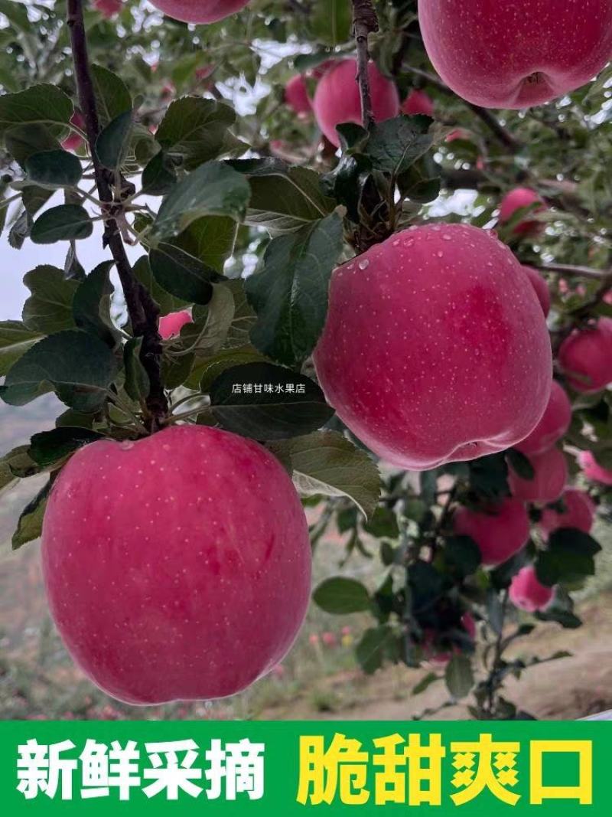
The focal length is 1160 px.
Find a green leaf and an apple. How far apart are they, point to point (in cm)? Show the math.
Green leaf: pixel (294, 289), depth ≈ 36.3 cm
Apple: pixel (174, 563), depth ≈ 36.8 cm
Gap across the image ≈ 9.4 cm
Depth gap = 36.8 - 36.3 = 0.5 cm
Total distance = √(gap across the image² + depth gap²) = √(9.4² + 0.5²) = 9.4 cm
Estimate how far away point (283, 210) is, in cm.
40.4
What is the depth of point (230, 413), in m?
0.40
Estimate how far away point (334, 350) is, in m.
0.41
